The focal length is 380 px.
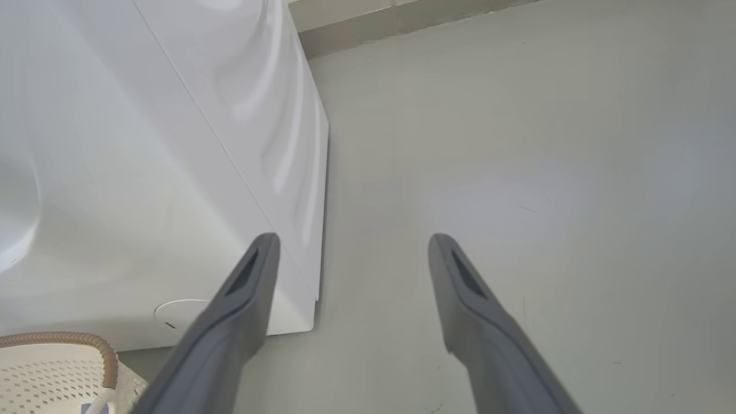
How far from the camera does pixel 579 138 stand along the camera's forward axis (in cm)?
51.0

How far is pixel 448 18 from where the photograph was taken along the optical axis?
792mm

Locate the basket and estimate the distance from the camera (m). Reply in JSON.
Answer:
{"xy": [3, 385], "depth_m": 0.388}

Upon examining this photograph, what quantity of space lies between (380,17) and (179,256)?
689 millimetres

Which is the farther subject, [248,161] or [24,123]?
[248,161]

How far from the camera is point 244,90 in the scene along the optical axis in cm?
32.0

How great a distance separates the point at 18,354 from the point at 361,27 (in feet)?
2.572

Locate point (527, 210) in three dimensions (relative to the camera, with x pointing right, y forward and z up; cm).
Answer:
(18.9, 46.3, -0.3)

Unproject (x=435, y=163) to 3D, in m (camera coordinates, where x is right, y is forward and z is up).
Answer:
(0.097, 0.551, 0.064)

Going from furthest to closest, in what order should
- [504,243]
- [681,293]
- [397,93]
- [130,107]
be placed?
[397,93]
[504,243]
[681,293]
[130,107]

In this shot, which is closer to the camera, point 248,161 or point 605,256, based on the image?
point 248,161

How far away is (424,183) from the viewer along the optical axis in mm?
531

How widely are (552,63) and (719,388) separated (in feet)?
1.620

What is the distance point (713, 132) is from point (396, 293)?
16.98 inches

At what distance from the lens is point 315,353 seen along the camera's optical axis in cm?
42.2

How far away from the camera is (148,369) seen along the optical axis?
1.489ft

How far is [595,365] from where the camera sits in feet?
1.140

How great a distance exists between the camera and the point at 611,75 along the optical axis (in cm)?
57.2
